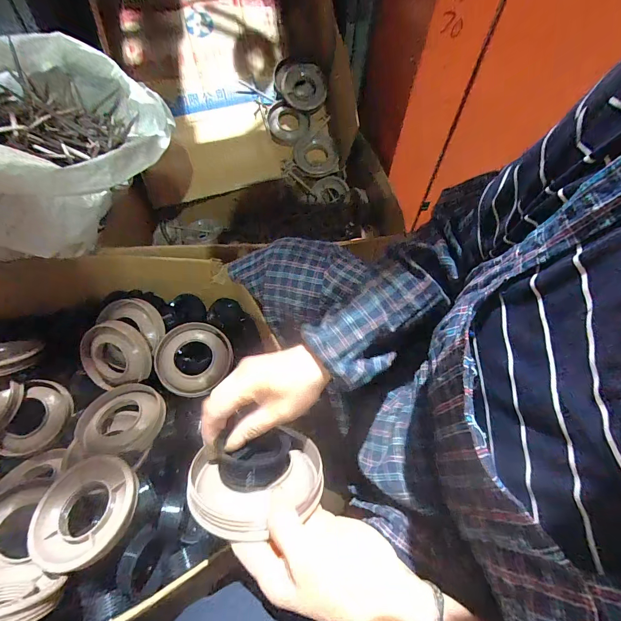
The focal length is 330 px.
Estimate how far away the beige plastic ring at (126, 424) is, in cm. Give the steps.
Endpoints: (78, 419), (165, 419)
Physical span ≈ 13.9 cm
Span in the image = 165 - 78 = 87 px
Distance from the camera = focal length * physical span / span in the image = 330 * 13.9 / 87 = 52.7 cm
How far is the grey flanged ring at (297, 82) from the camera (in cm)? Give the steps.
Endpoints: (301, 61), (301, 112)
Physical span ≈ 14.7 cm
Span in the image = 112 - 61 = 51 px
Distance from the camera = focal length * physical span / span in the image = 330 * 14.7 / 51 = 95.1 cm
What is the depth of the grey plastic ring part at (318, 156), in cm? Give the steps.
Endpoints: (292, 158), (338, 158)
Physical span ≈ 13.3 cm
Span in the image = 338 - 292 = 46 px
Distance from the camera = focal length * physical span / span in the image = 330 * 13.3 / 46 = 95.4 cm
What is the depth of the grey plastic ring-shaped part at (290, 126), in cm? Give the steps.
Endpoints: (267, 114), (305, 135)
Physical span ≈ 12.7 cm
Span in the image = sqrt((305 - 267)^2 + (135 - 114)^2) = 43 px
Distance from the camera = focal length * physical span / span in the image = 330 * 12.7 / 43 = 97.5 cm
